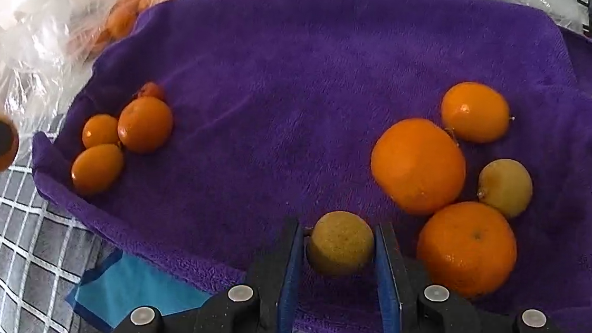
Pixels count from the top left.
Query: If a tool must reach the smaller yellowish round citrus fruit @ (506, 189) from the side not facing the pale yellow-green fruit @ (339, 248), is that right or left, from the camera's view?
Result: right
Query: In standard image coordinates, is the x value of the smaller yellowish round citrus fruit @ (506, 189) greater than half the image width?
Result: yes
